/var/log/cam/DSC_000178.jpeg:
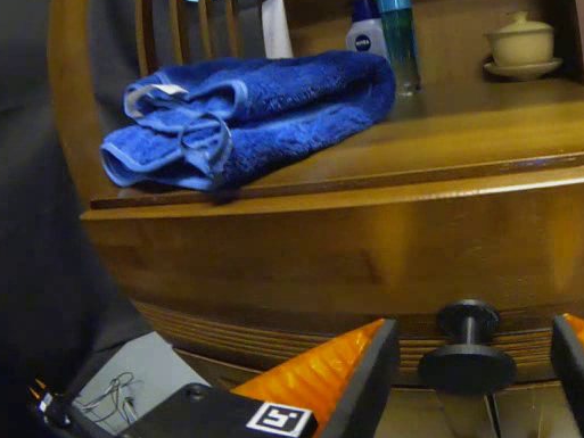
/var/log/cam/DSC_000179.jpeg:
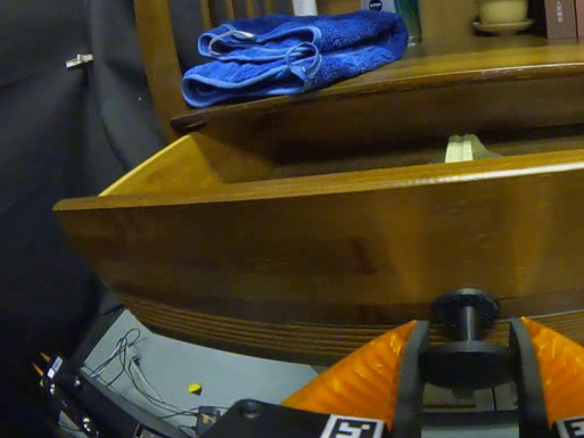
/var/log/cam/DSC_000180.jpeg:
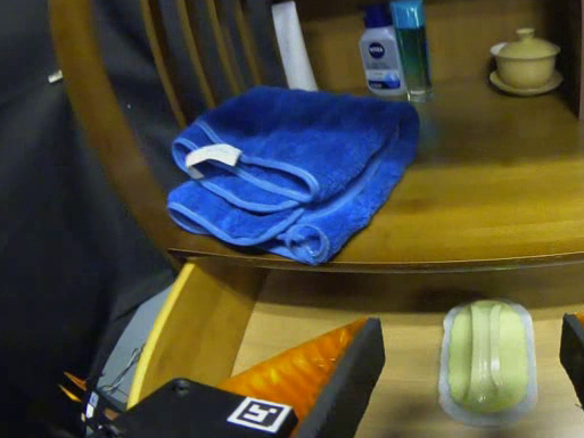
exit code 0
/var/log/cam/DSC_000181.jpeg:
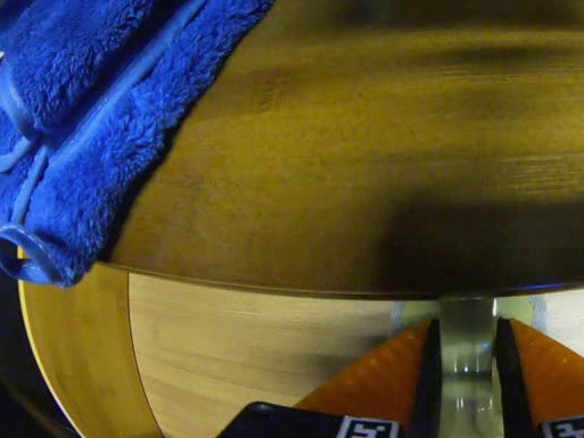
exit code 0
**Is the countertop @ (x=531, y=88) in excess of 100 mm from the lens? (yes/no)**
no

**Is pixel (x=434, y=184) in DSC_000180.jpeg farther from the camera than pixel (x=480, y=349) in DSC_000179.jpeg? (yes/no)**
yes

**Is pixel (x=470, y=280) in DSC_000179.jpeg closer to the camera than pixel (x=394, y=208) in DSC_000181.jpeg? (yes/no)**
no

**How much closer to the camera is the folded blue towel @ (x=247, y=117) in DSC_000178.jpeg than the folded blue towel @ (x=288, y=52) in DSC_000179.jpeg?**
76 mm

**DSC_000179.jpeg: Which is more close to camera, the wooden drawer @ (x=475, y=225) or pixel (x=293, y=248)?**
the wooden drawer @ (x=475, y=225)

